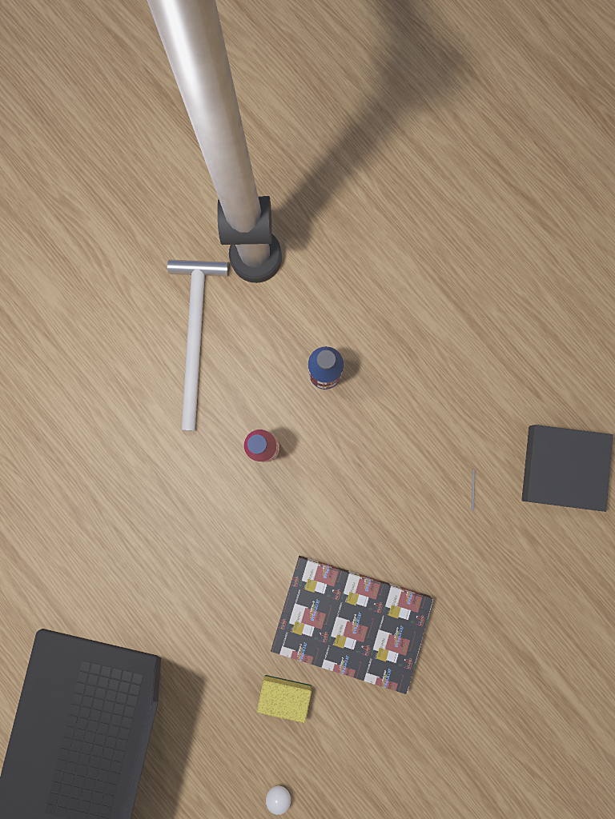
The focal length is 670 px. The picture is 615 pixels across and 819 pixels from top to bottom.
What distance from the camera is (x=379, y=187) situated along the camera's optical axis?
125.8 cm

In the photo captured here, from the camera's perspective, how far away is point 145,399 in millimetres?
1229

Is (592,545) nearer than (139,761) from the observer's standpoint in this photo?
No

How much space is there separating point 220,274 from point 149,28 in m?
0.52

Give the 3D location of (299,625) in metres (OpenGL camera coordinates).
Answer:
(-0.015, -0.376, -1.155)

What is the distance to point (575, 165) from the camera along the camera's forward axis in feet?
4.12

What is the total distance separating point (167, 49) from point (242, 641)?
3.092 ft

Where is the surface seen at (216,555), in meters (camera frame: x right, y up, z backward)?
(-0.164, -0.264, -1.201)

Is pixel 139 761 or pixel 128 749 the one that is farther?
pixel 128 749

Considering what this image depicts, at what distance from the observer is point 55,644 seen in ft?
3.87

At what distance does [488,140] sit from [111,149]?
71.8cm

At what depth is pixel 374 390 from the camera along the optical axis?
122.4 centimetres

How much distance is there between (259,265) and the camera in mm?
1205

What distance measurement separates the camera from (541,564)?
1.19 m

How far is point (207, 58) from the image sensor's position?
1.999ft

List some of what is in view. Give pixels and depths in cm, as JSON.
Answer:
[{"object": "bottle", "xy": [261, 445], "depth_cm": 104.8}, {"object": "laptop", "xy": [79, 730], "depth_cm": 116.5}]

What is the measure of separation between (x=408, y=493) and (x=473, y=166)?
2.058 ft

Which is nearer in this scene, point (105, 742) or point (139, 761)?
point (139, 761)
